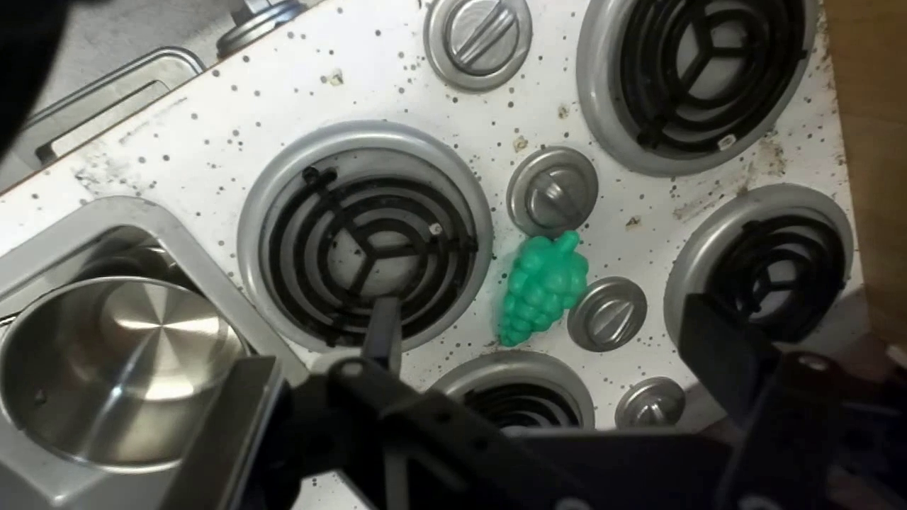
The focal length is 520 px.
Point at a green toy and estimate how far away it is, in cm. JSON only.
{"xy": [546, 284], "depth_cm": 29.3}
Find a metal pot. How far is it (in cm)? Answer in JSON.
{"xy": [121, 349], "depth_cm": 32.4}
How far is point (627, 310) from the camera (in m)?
0.331
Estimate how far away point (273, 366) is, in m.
0.108
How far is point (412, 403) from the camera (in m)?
0.095
